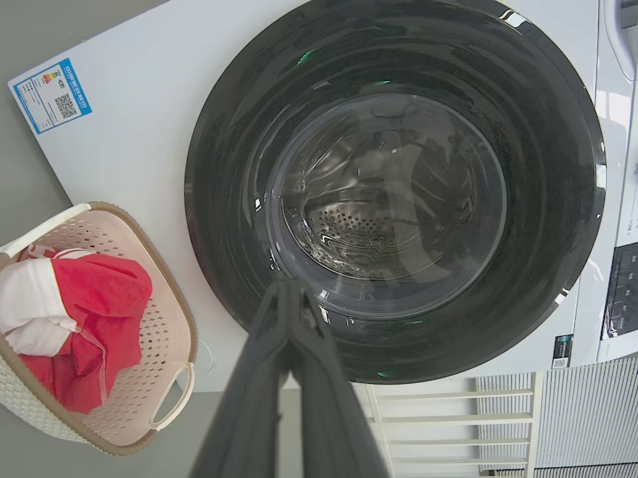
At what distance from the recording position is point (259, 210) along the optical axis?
1.352 feet

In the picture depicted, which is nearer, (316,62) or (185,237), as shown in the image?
(316,62)

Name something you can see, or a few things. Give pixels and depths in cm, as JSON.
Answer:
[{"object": "white washing machine", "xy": [140, 133], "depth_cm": 37.8}]

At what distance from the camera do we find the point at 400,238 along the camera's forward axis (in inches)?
16.92

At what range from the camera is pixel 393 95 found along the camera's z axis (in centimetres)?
34.3

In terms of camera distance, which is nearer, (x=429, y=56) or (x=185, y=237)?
(x=429, y=56)

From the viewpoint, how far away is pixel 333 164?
402 millimetres

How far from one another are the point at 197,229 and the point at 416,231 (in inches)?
10.83

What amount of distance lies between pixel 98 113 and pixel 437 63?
38.4cm

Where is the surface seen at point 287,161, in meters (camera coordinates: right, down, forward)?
(-0.039, -0.094, 0.395)

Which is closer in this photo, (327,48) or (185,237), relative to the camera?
(327,48)

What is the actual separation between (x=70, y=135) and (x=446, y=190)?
46.9 centimetres

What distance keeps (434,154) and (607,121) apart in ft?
0.552

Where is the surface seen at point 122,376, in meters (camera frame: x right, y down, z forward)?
(-0.274, 0.193, 0.440)

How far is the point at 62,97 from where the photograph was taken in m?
0.368

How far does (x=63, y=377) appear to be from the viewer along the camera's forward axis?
1.132 feet

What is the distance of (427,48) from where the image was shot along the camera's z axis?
0.297 m

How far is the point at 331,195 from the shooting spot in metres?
0.420
